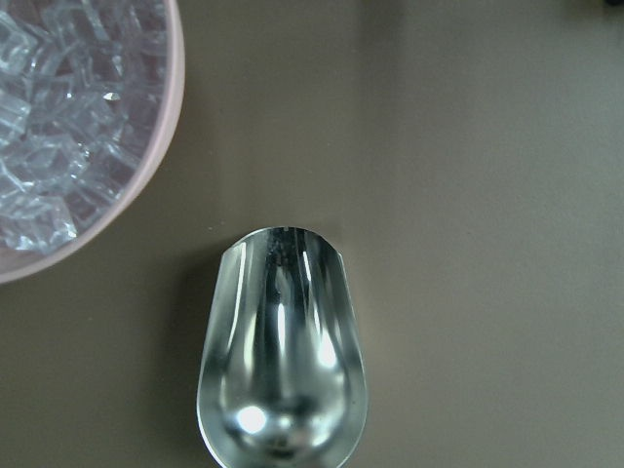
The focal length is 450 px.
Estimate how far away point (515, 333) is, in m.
0.293
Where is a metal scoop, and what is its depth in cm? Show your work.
Position in the image: (283, 395)
Edge pixels: (204, 347), (359, 347)
Size in pixels = 359 - 204 = 155 px
Physical size ≈ 9.3 cm
Depth = focal length × physical size / size in pixels = 450 × 9.3 / 155 = 27.0 cm
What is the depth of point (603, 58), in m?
0.266
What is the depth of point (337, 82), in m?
0.271
